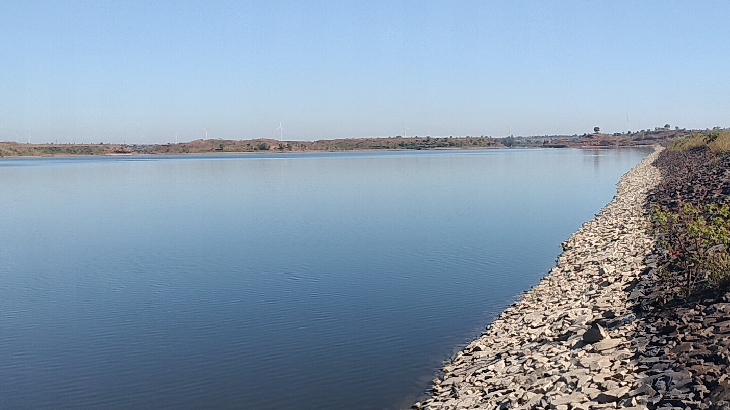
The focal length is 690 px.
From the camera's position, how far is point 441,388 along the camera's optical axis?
346 inches

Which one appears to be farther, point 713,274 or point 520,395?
point 713,274

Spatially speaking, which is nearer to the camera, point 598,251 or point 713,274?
point 713,274

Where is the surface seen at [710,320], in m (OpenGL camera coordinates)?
(3.95, -1.32, -7.72)

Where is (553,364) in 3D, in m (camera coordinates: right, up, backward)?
(2.25, -1.91, -8.10)

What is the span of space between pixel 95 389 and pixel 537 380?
5.81 meters

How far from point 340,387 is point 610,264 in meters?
7.23

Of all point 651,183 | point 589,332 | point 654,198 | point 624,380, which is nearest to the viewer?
point 624,380

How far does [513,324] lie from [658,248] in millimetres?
4809

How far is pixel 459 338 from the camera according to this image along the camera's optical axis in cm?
1107

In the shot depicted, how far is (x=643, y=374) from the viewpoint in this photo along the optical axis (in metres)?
6.92

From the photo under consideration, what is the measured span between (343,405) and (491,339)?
2965mm

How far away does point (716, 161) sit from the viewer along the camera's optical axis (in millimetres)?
31076

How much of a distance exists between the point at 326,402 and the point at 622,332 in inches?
152

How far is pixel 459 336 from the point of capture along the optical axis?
1118 cm

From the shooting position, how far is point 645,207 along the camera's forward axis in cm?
2278

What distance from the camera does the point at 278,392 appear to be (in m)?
8.93

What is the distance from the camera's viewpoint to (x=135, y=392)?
9.11 m

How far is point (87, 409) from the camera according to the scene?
8.67 m

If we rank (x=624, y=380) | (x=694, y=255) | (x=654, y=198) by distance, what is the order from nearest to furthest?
(x=624, y=380) → (x=694, y=255) → (x=654, y=198)

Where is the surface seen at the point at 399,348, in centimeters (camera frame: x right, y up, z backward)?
(54, -222, -1059)

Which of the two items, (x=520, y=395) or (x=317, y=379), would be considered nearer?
(x=520, y=395)

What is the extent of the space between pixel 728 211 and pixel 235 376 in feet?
34.2
